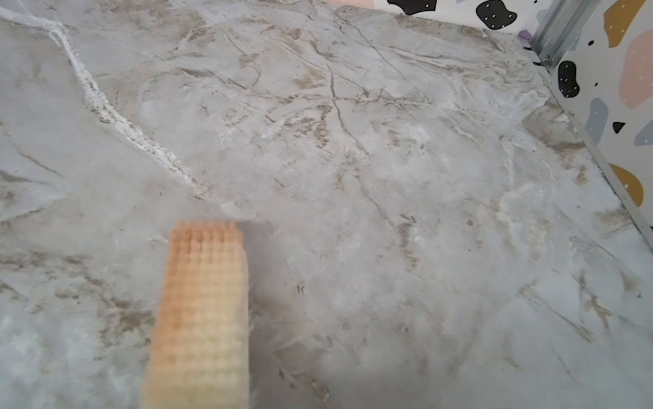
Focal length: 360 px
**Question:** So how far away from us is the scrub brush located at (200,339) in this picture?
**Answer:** It's about 12.3 cm away.

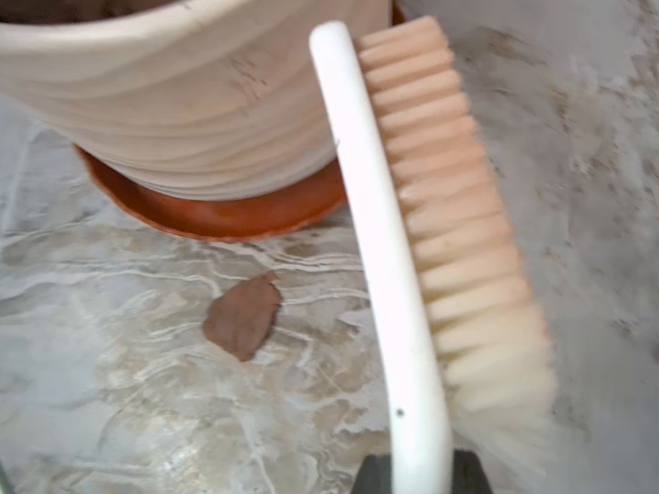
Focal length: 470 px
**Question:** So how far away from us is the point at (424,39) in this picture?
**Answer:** It's about 10.8 cm away.

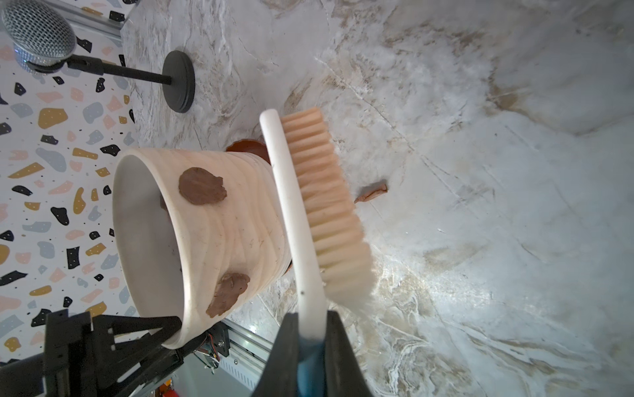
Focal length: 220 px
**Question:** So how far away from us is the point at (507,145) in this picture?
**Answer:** It's about 18.6 cm away.

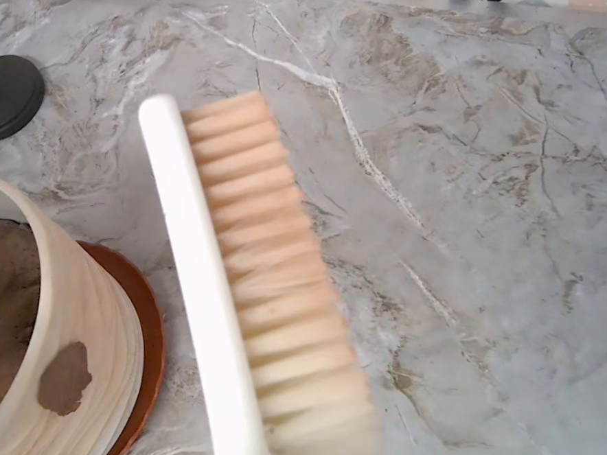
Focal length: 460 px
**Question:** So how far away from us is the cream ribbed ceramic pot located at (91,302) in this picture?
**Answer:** It's about 28.0 cm away.

